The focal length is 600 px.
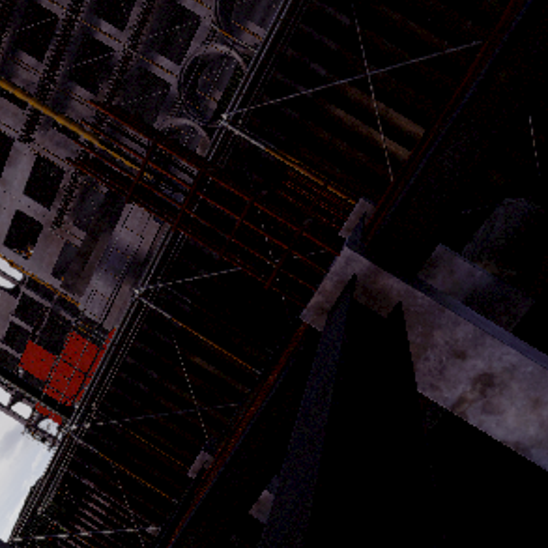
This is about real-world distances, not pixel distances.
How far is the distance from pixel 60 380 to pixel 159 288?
58669 mm

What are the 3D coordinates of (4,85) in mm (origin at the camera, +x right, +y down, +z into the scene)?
(-16200, -11067, 36538)

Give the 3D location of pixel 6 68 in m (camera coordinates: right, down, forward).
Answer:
(-16.97, -12.72, 38.67)

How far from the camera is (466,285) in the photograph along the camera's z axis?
9044 mm

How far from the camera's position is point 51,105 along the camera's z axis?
38852mm

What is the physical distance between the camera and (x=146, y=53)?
37401 millimetres

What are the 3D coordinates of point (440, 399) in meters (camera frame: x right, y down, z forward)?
(1.18, 0.91, 4.28)

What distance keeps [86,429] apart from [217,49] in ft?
32.4

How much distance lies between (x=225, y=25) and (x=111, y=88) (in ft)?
81.4

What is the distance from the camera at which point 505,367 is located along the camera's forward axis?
13.7 ft

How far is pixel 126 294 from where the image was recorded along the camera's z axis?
725 inches

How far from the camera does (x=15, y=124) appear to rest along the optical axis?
39.4 m

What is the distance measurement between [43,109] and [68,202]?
5837 millimetres

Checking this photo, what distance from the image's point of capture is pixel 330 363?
2551 mm

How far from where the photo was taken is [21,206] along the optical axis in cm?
4039

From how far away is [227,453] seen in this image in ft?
25.2
